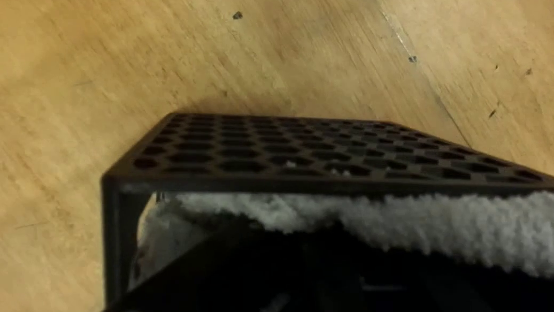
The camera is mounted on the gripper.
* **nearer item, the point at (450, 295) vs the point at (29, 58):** The point at (450, 295).
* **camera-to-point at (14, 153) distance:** 8.9 inches.
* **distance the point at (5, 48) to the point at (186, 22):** 4.2 inches.
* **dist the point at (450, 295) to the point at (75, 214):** 8.6 inches.
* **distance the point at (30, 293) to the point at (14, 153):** 3.4 inches.
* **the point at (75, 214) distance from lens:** 9.2 inches.
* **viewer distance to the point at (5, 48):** 8.6 inches.
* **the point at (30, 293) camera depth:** 9.2 inches.
